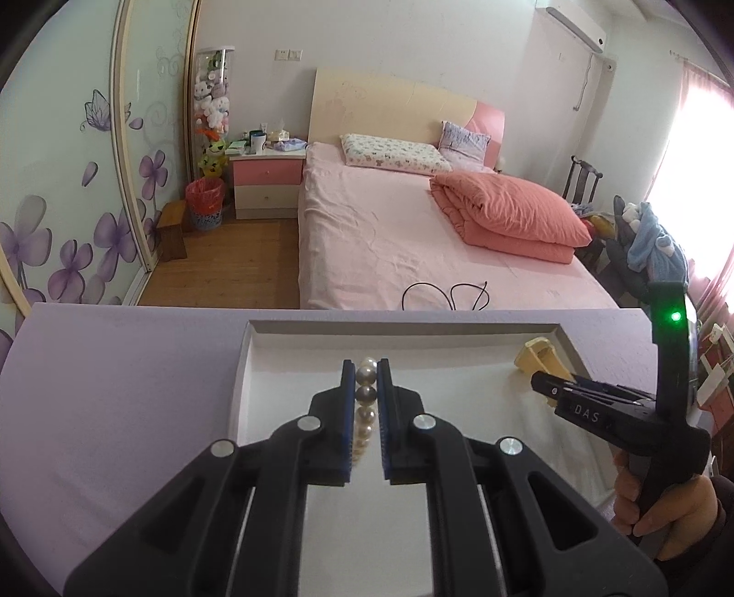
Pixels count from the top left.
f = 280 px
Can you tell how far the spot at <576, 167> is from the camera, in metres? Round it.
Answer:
Its depth is about 1.77 metres.
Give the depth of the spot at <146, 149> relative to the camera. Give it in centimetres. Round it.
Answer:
The spot at <146, 149> sits about 96 centimetres away.
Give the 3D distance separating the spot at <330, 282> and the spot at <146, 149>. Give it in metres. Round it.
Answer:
~1.28 metres
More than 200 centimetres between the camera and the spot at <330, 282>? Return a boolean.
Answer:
False
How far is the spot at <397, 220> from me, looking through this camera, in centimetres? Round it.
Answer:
Estimated at 108 centimetres.
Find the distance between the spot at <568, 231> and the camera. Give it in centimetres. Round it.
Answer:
100 centimetres or so.
